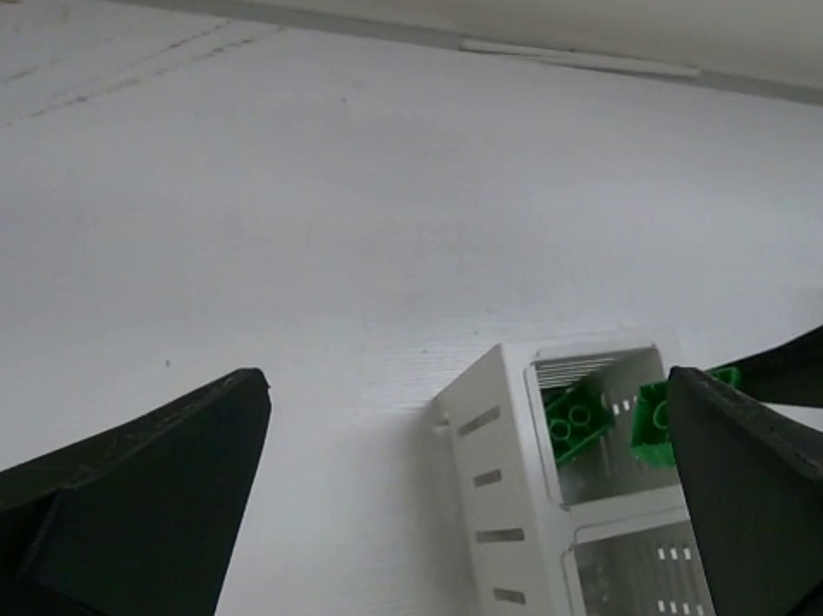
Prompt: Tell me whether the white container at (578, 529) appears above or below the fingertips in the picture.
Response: below

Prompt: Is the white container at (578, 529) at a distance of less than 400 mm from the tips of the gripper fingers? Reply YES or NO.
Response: YES

